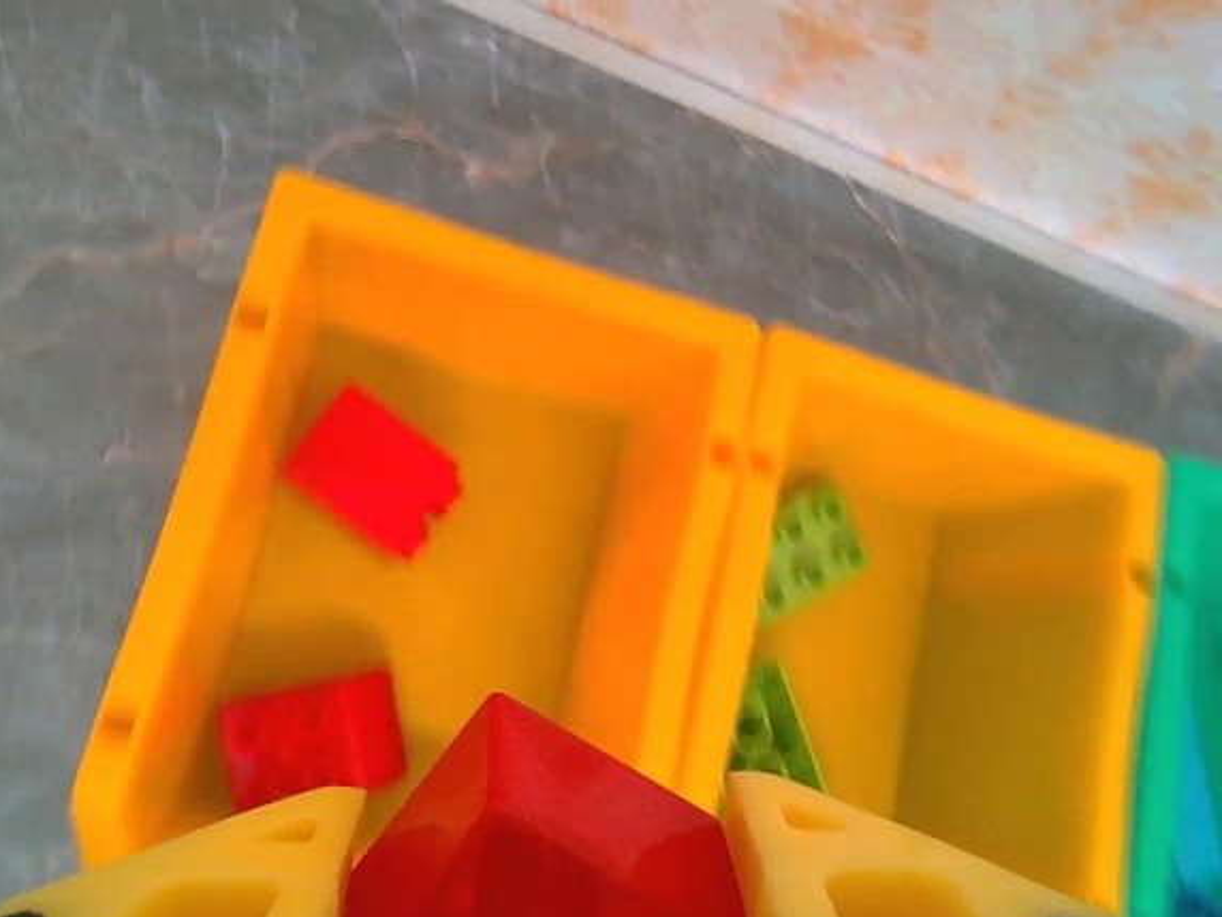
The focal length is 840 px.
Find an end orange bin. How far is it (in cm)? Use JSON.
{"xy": [584, 394], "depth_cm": 25.6}
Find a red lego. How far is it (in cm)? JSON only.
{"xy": [541, 888], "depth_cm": 7.0}
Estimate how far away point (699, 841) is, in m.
0.080
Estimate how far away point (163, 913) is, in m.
0.070
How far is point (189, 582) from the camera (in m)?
0.172
